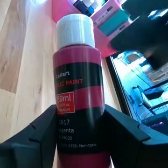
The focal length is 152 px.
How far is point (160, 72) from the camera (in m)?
3.90
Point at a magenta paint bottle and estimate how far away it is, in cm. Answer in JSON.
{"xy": [76, 88], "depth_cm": 8.5}
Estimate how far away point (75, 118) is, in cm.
8.2
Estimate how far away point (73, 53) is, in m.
0.09
